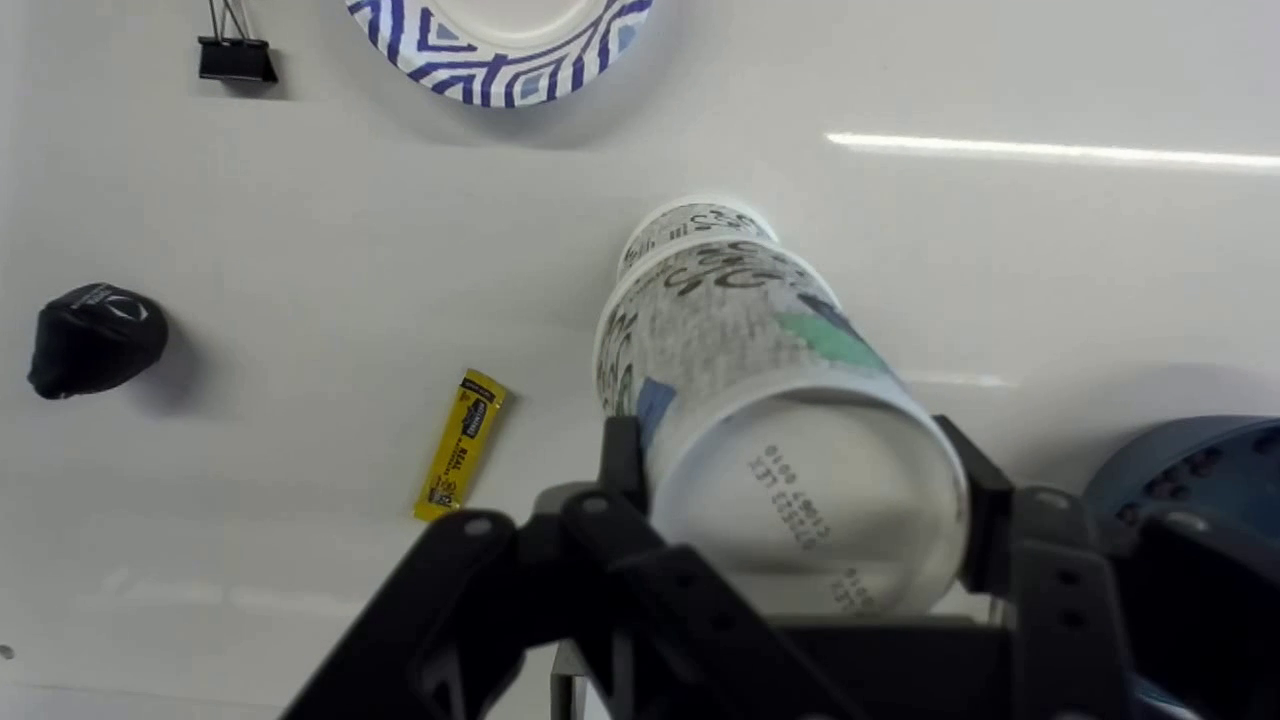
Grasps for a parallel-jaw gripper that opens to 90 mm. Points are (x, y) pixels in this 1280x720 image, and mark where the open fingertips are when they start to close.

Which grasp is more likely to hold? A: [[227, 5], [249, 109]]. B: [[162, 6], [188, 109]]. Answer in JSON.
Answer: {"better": "A", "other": "misses"}

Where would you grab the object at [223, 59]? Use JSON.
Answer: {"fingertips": [[235, 13], [249, 103]]}

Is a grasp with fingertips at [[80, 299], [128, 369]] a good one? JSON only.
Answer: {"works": false, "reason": "too_narrow"}

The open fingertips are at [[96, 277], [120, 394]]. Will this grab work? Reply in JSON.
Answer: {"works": true}

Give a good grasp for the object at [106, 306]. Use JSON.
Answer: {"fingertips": [[60, 274], [146, 392]]}

